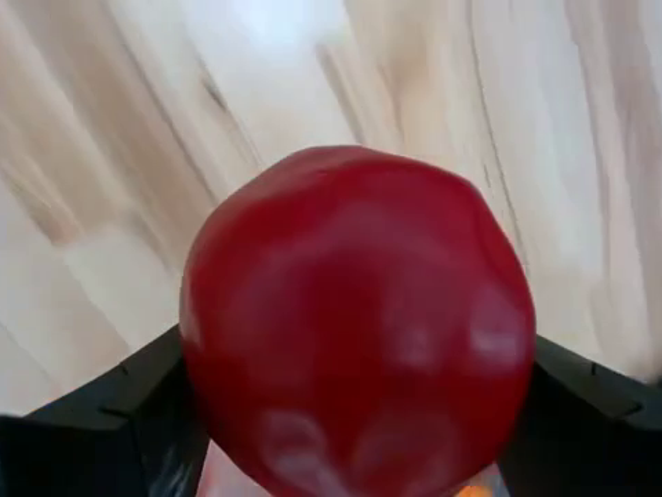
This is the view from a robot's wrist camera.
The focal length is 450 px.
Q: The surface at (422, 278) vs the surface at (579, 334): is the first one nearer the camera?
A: Yes.
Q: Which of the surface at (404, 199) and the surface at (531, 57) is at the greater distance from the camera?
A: The surface at (531, 57).
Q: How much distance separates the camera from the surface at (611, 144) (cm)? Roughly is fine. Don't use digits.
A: Twenty-eight centimetres.
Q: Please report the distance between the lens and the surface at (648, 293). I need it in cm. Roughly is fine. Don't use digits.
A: Thirty-three centimetres.
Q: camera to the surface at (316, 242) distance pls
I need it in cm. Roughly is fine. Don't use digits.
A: Seven centimetres.
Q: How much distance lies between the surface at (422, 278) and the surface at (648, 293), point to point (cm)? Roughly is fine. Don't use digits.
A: Thirty-four centimetres.
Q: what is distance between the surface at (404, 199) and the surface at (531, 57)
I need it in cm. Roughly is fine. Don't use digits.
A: Twenty-two centimetres.
